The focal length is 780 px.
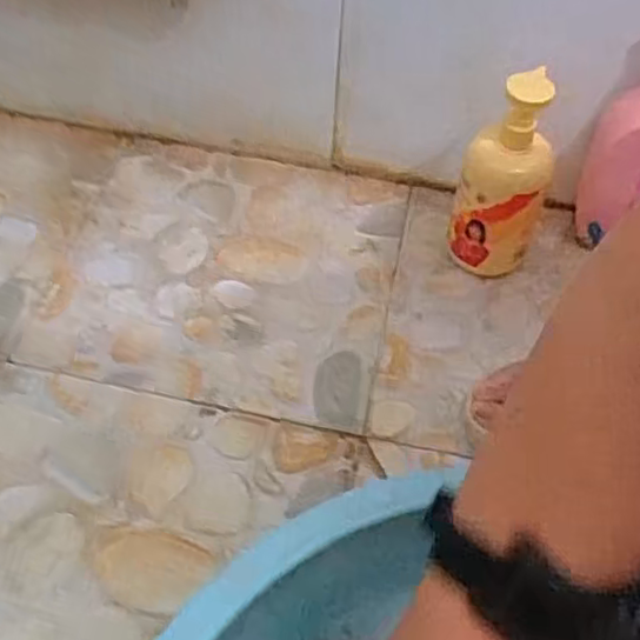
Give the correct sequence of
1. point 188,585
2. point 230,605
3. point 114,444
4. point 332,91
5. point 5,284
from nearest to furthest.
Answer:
point 230,605, point 188,585, point 114,444, point 5,284, point 332,91

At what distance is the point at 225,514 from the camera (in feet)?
1.868

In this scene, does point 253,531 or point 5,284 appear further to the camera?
point 5,284

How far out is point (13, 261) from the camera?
718 mm

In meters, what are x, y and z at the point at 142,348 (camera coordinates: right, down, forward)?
(-0.152, 0.025, 0.666)

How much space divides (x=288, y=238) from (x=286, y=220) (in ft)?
0.094

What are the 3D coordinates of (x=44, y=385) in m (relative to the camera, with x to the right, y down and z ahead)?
(-0.225, 0.053, 0.635)

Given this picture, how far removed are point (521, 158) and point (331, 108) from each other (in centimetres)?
25.8

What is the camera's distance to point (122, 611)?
1.723ft

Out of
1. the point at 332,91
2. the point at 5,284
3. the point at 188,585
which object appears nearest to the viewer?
the point at 188,585

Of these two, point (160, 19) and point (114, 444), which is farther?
point (160, 19)

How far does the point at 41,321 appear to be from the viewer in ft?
2.232

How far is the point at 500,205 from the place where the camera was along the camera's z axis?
651 millimetres

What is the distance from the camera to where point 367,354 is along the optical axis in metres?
0.672

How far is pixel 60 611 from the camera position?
1.718 ft

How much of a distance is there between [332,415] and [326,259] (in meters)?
0.177

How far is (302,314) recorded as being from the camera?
0.704m

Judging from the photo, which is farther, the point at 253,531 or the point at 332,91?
the point at 332,91

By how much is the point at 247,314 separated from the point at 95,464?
19.0cm

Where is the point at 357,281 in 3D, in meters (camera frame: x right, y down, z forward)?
(0.035, -0.036, 0.726)

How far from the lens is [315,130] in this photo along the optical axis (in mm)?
813

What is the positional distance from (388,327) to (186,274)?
19.7cm

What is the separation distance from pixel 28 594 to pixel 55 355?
0.203 meters
